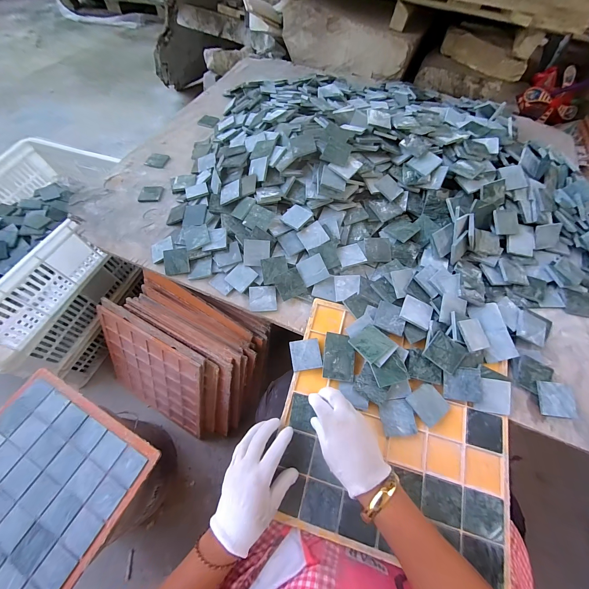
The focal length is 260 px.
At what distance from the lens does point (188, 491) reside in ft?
2.44

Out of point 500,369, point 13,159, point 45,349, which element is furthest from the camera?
point 13,159

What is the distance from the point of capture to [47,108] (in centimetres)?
147.3

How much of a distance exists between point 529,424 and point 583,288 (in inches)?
11.66

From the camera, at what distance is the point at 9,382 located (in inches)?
32.81

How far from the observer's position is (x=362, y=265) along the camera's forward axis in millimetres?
516

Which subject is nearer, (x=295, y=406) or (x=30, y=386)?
(x=295, y=406)

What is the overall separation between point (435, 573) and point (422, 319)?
0.30 meters

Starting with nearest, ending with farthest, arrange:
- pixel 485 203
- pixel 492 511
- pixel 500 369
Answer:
pixel 492 511 < pixel 500 369 < pixel 485 203

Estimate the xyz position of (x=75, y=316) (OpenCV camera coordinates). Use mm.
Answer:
(-619, 61, 743)

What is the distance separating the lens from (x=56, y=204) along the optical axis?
795 mm

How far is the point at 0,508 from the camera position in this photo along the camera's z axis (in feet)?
1.43

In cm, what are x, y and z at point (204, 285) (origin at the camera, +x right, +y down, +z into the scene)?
(-17.8, -1.9, 52.0)

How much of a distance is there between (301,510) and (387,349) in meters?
0.26

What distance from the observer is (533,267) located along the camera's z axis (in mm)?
503

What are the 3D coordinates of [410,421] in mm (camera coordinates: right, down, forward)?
(172, 188, 389)

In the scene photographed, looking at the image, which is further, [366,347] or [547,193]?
[547,193]

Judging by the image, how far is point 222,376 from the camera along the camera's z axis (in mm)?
644

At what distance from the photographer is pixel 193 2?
103.8cm

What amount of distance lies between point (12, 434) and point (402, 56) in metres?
1.38

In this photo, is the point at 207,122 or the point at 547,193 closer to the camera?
the point at 547,193

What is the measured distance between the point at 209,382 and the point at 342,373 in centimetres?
40.7

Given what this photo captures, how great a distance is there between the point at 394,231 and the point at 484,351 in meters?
0.26
